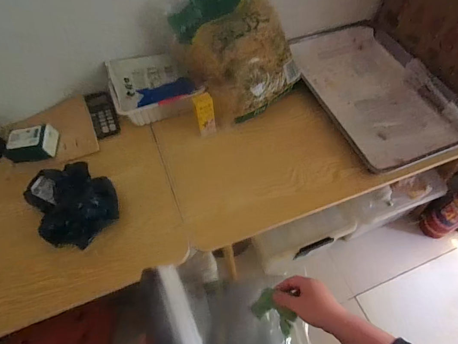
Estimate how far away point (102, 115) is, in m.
0.84
